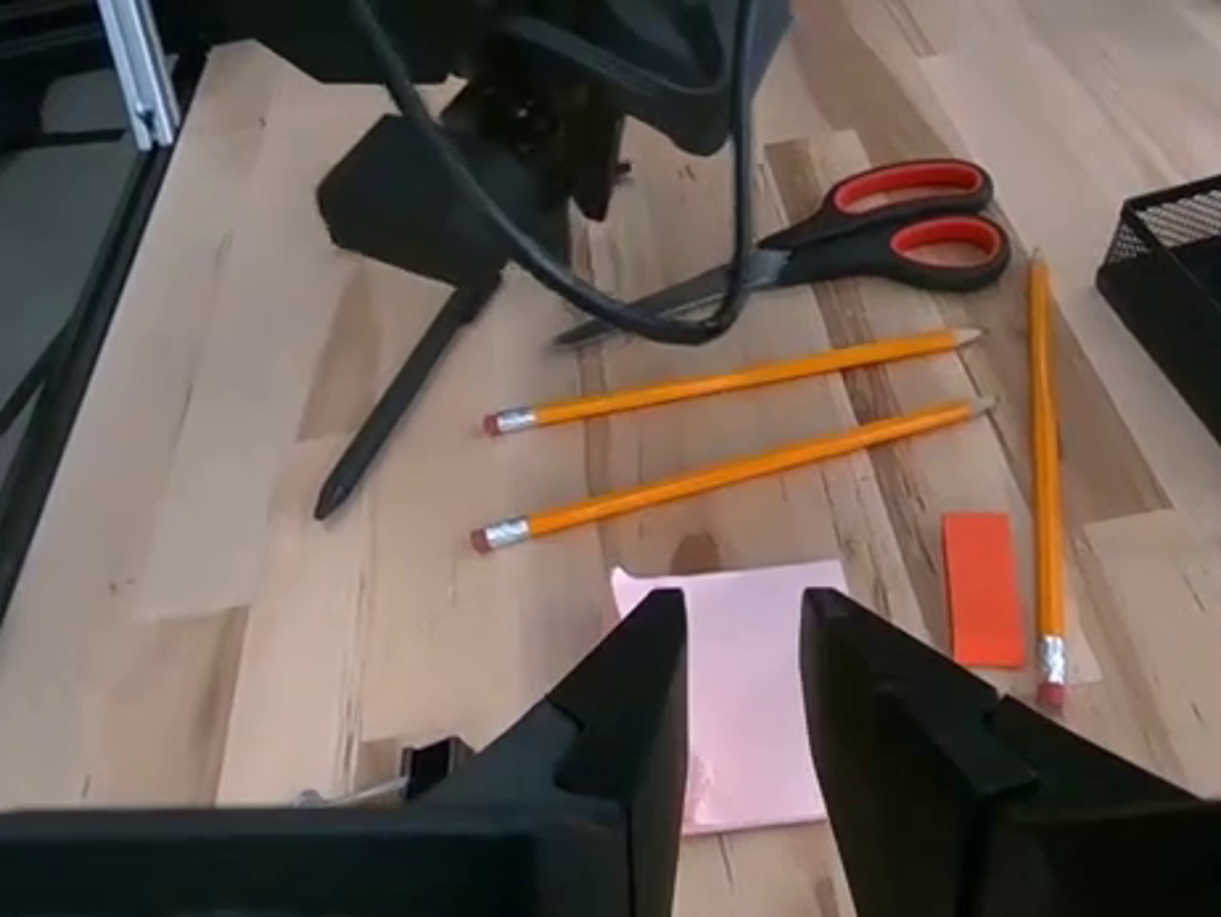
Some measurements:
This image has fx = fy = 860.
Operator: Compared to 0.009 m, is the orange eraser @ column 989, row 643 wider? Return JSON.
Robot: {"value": true}
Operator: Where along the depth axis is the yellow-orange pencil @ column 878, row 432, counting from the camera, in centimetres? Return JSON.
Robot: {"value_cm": 29.7}
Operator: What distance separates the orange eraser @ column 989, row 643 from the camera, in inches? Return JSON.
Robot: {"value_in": 9.8}
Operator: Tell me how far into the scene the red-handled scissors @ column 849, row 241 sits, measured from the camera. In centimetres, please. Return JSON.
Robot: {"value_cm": 34.9}
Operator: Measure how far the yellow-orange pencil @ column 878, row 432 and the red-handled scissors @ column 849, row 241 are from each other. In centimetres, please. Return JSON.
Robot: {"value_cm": 9.5}
